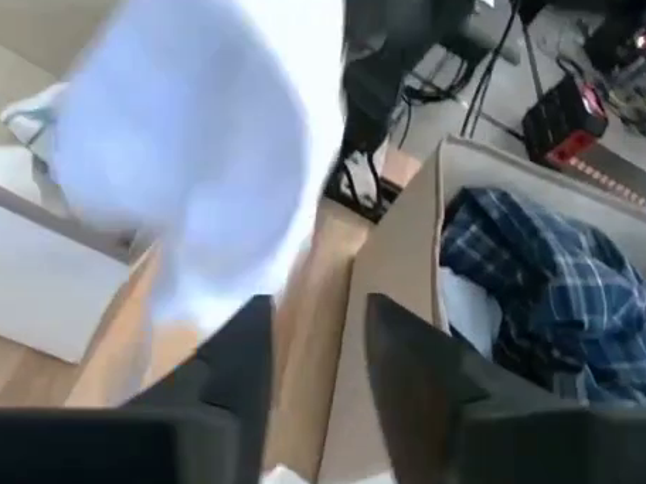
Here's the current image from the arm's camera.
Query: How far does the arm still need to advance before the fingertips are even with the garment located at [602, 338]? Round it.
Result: about 19 cm
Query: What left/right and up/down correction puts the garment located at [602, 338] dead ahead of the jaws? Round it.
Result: right 23 cm / down 13 cm
